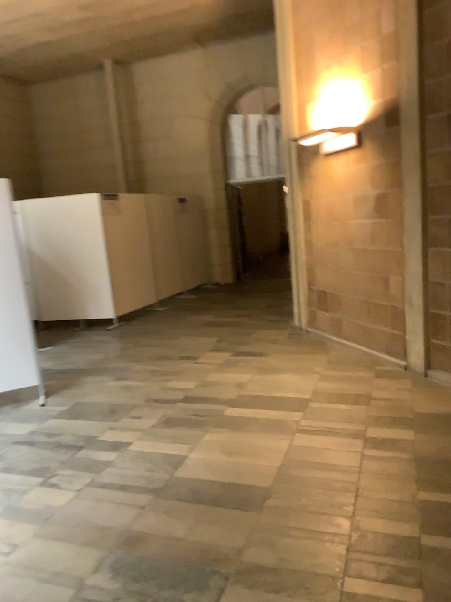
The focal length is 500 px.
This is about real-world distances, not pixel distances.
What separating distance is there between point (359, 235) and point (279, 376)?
1.53 metres

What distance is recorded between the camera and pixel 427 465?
2.84m

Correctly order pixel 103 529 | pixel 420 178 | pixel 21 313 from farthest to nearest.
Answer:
pixel 21 313
pixel 420 178
pixel 103 529

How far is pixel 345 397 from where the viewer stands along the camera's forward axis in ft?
12.8

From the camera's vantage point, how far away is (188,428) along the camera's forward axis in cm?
356

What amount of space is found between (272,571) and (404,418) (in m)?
1.74

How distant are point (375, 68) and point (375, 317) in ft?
7.15

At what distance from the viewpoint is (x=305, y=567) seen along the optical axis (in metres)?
2.12

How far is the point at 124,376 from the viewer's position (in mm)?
4770

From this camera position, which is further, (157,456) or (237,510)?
(157,456)

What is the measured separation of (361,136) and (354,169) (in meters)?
0.30

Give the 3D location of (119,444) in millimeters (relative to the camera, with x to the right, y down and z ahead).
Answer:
(-721, 981, 3379)

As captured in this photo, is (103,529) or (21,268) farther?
(21,268)

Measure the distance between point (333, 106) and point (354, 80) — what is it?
30 centimetres

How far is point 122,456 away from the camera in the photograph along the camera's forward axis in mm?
3209

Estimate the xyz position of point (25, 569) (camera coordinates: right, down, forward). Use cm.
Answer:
(-89, 120, 222)

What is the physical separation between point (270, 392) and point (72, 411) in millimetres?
1607

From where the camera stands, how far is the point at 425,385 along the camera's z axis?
4074 millimetres

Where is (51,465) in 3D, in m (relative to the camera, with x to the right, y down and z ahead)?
(-1.11, 1.05, 3.16)

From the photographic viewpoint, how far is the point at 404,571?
2053 mm

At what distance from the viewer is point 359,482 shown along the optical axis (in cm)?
271

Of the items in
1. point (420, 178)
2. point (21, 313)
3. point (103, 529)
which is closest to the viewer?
point (103, 529)

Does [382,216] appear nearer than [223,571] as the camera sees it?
No
